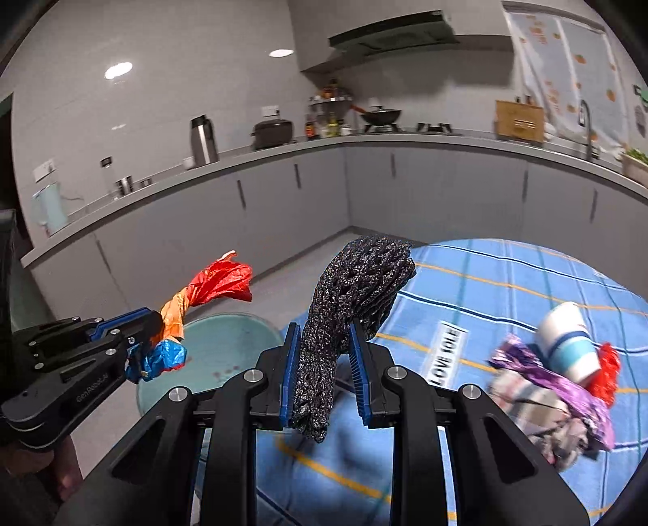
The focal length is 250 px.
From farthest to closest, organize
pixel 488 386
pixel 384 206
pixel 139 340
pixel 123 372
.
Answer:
pixel 384 206
pixel 488 386
pixel 139 340
pixel 123 372

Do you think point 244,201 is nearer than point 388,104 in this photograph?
Yes

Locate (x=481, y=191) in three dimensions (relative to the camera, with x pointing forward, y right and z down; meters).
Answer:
(1.113, 0.871, -0.404)

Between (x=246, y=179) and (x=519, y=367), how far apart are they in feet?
4.402

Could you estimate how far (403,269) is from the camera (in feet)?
0.417

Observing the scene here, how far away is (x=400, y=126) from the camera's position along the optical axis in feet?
5.765

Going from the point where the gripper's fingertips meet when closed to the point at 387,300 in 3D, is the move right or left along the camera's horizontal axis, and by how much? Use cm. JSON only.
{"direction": "right", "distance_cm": 3.3}

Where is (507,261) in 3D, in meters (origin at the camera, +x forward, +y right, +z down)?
(0.346, 0.323, -0.007)

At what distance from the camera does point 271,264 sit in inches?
60.48

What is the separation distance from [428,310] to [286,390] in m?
0.260

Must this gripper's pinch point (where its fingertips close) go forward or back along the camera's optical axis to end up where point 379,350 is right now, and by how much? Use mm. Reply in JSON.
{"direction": "back", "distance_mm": 34}

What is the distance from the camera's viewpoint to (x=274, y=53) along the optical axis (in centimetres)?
152.2

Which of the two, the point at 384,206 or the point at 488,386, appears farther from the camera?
the point at 384,206

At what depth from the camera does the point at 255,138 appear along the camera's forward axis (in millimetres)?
1566

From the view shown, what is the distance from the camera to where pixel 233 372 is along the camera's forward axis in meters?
0.410

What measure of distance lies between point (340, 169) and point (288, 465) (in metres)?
1.779

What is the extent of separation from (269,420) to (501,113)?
1871 millimetres

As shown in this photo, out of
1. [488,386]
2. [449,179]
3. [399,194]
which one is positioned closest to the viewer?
[488,386]

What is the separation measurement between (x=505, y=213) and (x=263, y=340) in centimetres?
134.5

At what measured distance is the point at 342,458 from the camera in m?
0.148

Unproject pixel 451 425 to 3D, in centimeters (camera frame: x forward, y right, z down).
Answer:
(6.1, 4.3, 5.2)

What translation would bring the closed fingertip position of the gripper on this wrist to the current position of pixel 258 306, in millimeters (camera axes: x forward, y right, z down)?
(1213, -347, 192)

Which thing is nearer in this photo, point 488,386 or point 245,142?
point 488,386

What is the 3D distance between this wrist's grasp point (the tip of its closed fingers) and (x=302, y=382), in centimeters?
3.2

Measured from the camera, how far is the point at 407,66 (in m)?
1.431

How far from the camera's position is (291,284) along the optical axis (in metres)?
1.499

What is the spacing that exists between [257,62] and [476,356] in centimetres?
223.4
